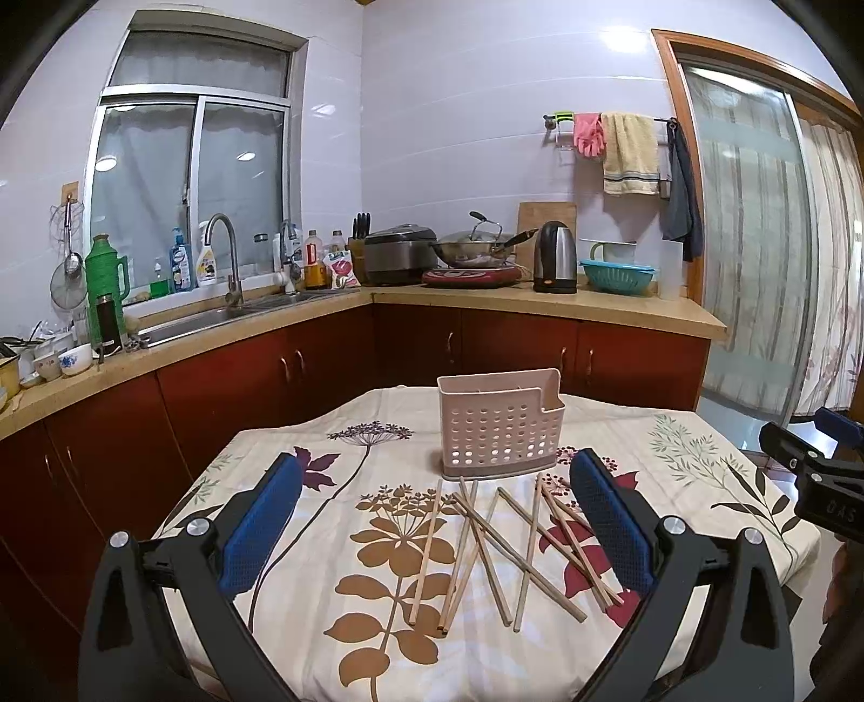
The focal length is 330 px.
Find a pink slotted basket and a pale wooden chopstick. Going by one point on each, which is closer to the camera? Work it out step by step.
Pink slotted basket: pixel (499, 420), depth ≈ 44.0 cm
Pale wooden chopstick: pixel (418, 593), depth ≈ 28.6 cm
Comparison: 28.6 < 44.0
Closer to the camera: pale wooden chopstick
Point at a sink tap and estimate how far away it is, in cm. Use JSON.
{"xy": [235, 288], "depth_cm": 109.8}
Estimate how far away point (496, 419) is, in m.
0.44
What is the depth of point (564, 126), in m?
1.04
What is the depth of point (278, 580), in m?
0.29
